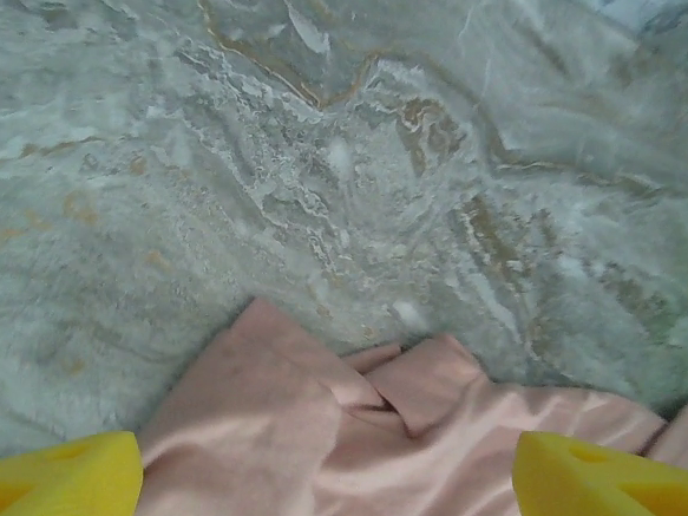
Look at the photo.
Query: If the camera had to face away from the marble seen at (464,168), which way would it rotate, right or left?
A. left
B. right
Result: A
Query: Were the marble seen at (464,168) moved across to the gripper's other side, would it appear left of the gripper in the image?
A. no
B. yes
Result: B
